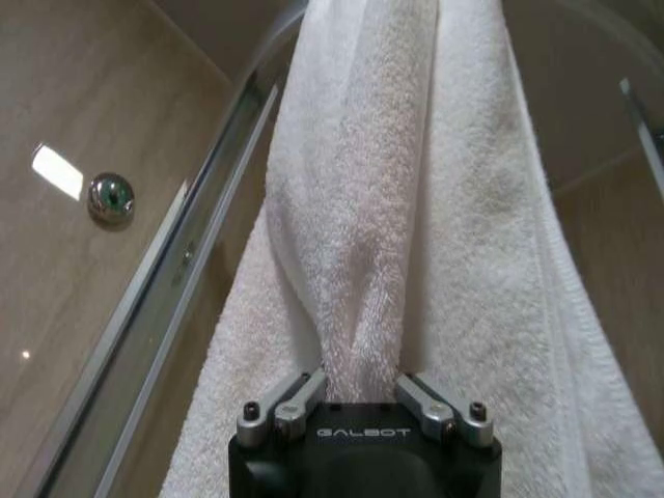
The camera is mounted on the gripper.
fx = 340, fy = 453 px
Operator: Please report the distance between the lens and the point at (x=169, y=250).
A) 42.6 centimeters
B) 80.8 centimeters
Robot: A
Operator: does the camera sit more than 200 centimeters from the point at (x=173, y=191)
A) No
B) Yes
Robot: A
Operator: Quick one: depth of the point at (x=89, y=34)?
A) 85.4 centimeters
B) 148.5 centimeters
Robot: A
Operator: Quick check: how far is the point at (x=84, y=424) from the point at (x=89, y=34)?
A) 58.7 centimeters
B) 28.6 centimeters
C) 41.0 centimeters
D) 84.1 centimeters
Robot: D
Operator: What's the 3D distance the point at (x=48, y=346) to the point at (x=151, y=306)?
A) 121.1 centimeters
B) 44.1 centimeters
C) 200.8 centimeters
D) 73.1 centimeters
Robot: B
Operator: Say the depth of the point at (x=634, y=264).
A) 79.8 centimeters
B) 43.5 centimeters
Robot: A
